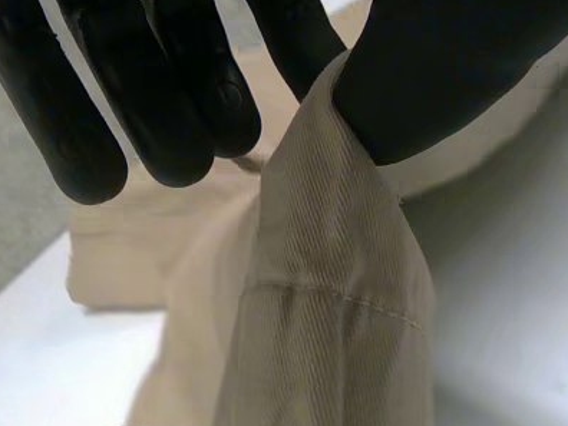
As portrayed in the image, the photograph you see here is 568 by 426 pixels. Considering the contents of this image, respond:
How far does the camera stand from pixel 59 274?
0.581m

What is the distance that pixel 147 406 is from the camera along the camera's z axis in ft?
1.059

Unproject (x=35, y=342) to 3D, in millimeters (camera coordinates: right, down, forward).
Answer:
(-219, 114, 484)

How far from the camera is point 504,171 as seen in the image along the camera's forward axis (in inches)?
11.77

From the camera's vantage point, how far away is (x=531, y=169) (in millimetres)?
288

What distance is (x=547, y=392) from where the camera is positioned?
0.686ft

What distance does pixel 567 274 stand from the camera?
0.775ft

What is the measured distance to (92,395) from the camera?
366mm

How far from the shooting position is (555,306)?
230 millimetres

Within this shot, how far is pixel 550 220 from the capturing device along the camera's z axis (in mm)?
261
